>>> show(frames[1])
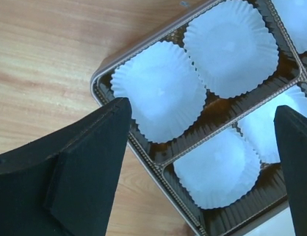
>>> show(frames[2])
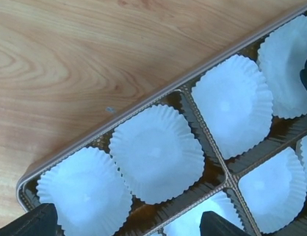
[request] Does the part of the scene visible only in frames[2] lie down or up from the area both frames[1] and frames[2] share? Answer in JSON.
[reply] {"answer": "up"}
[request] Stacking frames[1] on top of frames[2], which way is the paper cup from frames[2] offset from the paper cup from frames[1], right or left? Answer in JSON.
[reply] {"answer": "left"}
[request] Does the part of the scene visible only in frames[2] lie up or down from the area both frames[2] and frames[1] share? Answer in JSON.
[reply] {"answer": "up"}
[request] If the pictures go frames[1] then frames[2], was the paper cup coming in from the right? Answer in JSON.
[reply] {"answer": "yes"}
